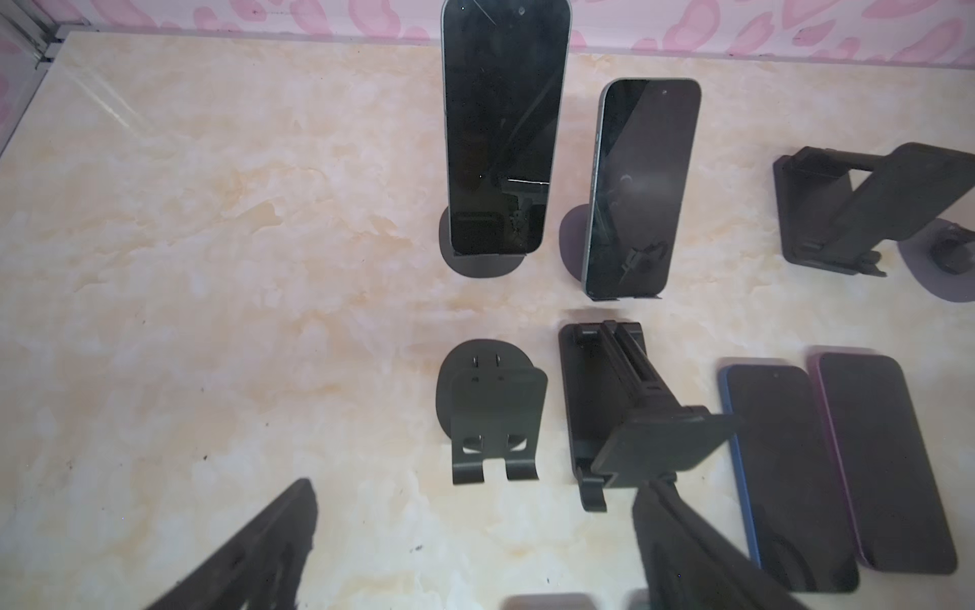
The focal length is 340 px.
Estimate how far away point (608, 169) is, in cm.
24.4
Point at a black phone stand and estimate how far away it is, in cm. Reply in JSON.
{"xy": [489, 382], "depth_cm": 19.0}
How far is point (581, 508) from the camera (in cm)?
25.2
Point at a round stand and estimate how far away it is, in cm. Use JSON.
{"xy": [482, 265], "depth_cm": 31.1}
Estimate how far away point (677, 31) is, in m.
0.413
